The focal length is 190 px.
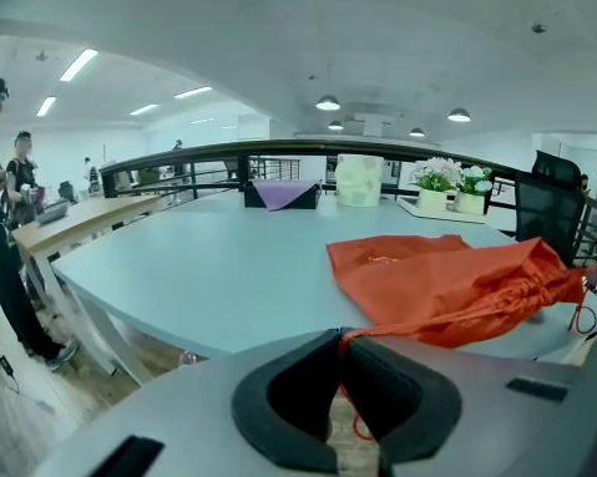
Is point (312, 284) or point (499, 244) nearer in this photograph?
point (312, 284)

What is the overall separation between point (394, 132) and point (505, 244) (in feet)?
21.00

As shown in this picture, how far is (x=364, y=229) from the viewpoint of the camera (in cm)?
43.1

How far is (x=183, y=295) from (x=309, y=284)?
0.16 metres

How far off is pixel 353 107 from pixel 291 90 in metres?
1.89

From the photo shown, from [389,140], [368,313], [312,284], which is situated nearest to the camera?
[368,313]

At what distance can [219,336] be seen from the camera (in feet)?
0.55

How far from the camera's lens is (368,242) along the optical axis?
0.29 metres

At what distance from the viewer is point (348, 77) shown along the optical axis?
11.236 ft

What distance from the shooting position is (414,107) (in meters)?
3.91

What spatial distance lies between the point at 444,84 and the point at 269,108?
4013mm

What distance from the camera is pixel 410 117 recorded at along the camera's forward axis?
171.19 inches

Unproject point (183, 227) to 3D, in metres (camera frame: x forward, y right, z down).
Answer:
(0.465, -0.297, -0.028)

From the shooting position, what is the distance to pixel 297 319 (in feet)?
0.61

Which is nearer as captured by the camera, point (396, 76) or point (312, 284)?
point (312, 284)

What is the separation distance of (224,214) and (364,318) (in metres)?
0.51

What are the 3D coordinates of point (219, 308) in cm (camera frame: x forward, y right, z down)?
(20.3, -8.9, 7.7)

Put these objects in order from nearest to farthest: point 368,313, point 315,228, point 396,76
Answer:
point 368,313, point 315,228, point 396,76

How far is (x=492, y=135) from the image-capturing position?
2.71 m

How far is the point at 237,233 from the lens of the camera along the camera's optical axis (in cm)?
41.9

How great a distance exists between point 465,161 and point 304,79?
4.43 metres

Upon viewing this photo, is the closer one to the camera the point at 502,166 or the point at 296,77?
the point at 502,166

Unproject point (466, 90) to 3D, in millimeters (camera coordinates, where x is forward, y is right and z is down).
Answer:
(2437, 3508, -3344)
